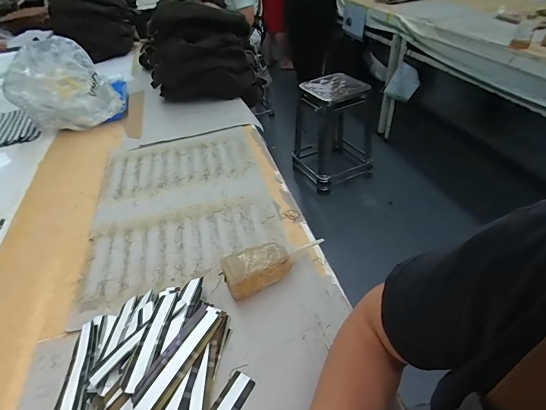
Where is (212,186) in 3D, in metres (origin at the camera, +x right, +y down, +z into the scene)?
(-0.133, -0.040, 0.729)

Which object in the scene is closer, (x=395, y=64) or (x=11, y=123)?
(x=11, y=123)

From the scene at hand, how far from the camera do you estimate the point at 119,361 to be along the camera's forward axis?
0.415 meters

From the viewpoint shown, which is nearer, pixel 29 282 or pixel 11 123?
pixel 29 282

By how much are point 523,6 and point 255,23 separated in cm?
132.6

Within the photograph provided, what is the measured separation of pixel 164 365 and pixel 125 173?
0.542 m

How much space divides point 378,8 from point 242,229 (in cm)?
163.4

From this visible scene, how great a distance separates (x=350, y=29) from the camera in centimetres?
199.5

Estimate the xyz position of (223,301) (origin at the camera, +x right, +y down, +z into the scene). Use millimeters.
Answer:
(-76, 148, 514)

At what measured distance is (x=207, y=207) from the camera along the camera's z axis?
68.6cm

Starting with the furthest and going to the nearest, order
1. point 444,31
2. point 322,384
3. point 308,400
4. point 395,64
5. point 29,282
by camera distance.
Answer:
point 395,64 → point 444,31 → point 29,282 → point 308,400 → point 322,384

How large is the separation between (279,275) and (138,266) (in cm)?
26.1

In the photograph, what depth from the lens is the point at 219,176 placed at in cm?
75.6

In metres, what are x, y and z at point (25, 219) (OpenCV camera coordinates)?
(-0.523, 0.032, 0.703)

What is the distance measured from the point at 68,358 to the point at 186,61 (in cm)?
81.9

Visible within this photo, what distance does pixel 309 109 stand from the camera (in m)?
1.659

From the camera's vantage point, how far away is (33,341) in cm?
49.0

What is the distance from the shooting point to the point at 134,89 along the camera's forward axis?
1231 mm

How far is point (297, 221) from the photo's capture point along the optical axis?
24.80 inches

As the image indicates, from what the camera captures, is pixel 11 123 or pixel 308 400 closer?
pixel 308 400

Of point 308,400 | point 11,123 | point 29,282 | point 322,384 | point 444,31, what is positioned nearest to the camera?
point 322,384

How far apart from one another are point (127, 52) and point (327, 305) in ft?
4.869

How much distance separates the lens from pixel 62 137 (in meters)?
0.945
